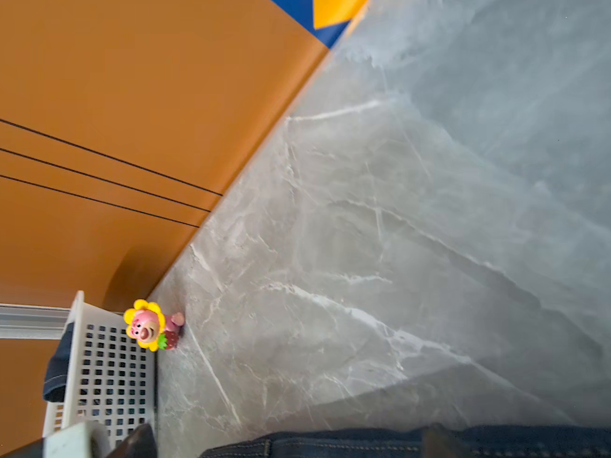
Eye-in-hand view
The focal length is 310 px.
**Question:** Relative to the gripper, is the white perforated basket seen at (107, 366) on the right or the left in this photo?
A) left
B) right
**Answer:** A

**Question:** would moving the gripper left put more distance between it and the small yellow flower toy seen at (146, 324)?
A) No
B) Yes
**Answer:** A

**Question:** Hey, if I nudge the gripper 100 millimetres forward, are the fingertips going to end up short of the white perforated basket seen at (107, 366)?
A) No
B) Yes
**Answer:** B

